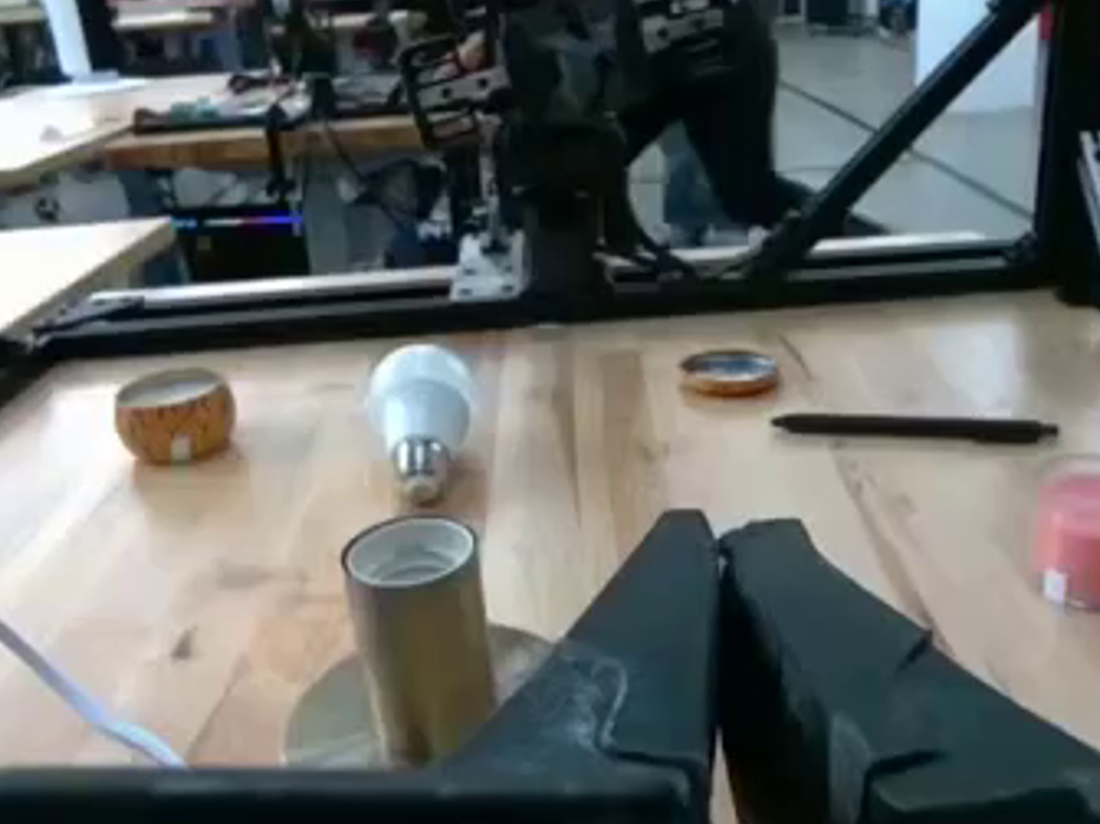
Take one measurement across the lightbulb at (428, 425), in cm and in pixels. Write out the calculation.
Physical span ≈ 4.8 cm
Edge pixels: (370, 411), (466, 435)
Apparent span = √((466 - 370)² + (435 - 411)²) = 99 px
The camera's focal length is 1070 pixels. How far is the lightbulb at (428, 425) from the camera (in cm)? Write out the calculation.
Depth = focal length × physical span / apparent span = 1070 × 4.8 / 99 = 51.9 cm
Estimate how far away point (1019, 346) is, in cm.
66.6
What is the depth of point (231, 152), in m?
2.139
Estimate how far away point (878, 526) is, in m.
0.470
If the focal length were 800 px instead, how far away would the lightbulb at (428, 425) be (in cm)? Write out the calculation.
Depth = focal length × physical span / apparent span = 800 × 4.8 / 99 = 38.8 cm
